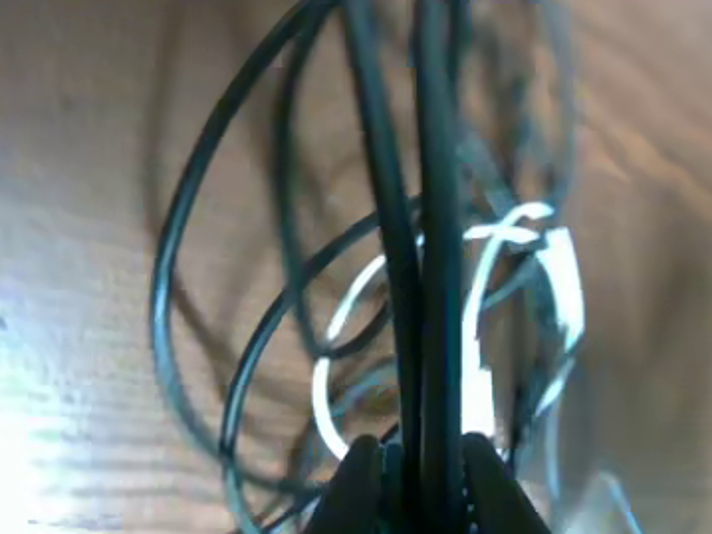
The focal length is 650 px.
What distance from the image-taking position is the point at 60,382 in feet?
0.618

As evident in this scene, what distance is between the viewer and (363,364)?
0.243 m

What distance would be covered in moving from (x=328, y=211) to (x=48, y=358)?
0.093 metres

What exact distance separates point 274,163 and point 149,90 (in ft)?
0.141

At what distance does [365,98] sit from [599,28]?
130mm

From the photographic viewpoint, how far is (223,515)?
226mm

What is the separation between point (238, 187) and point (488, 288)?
0.113 meters

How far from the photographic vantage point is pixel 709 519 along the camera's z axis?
1.431 feet

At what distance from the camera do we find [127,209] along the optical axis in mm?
186

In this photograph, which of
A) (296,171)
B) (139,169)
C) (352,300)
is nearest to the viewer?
(139,169)

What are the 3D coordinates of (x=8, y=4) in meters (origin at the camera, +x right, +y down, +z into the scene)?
(-0.084, -0.064, 0.161)

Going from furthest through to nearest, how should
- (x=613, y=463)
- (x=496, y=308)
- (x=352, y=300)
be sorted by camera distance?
(x=613, y=463)
(x=496, y=308)
(x=352, y=300)

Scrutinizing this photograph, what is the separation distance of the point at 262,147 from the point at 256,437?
9.8 centimetres

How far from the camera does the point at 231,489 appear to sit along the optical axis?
0.223 metres

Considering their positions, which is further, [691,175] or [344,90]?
[691,175]

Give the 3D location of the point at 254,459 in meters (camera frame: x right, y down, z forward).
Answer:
(-0.034, 0.066, 0.228)

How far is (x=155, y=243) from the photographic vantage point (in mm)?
193

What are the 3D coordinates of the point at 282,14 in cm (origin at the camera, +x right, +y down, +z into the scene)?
(-2.2, -7.7, 19.6)

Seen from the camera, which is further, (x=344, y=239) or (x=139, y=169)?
(x=344, y=239)

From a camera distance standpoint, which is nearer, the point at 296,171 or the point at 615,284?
the point at 296,171

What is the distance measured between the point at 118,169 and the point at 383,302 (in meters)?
0.104

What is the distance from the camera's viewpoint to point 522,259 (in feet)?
0.892

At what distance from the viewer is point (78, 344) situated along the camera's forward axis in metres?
0.188
